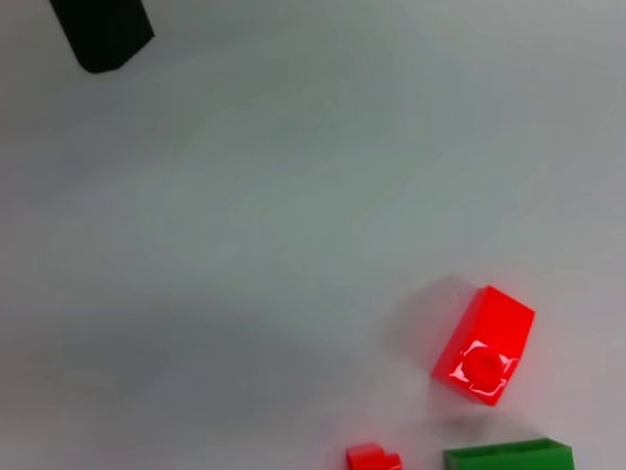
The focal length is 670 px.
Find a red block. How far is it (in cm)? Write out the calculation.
Pixel: (478, 360)
Edge pixels: (460, 393), (514, 299)
Apparent size = √((514 − 460)² + (393 − 299)²) = 108 px
Real size ≈ 3.1 cm
Depth = focal length × real size ÷ apparent size = 670 × 3.1 ÷ 108 = 19.2 cm
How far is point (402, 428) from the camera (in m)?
0.19
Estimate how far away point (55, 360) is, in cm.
20.0
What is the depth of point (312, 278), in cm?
20.4
